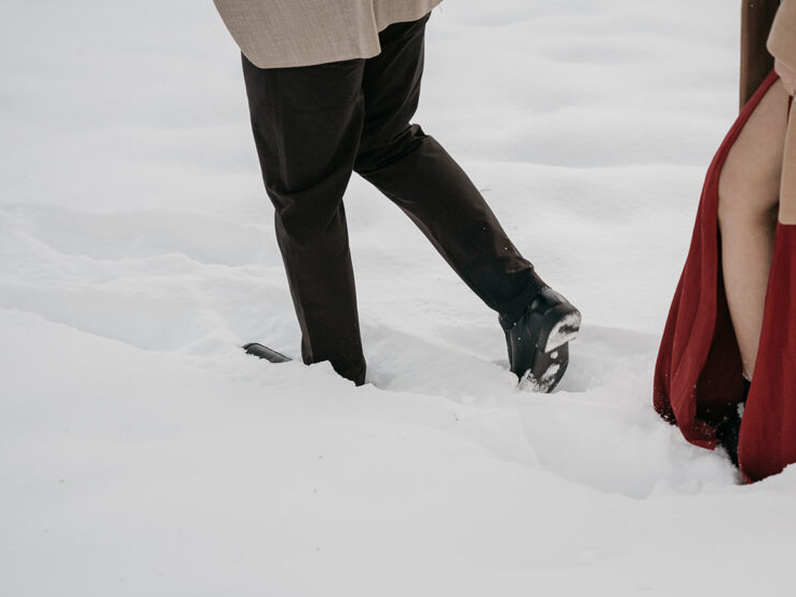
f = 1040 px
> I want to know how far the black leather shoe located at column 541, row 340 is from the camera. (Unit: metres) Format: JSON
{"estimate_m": 2.265}
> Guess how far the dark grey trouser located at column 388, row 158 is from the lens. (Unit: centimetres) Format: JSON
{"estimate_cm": 224.8}
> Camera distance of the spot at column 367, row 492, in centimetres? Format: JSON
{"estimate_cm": 186.6}
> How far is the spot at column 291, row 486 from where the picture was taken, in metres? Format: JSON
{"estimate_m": 1.878}
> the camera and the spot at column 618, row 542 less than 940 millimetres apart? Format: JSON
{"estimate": false}
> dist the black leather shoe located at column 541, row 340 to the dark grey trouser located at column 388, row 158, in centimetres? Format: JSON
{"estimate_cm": 51.6}
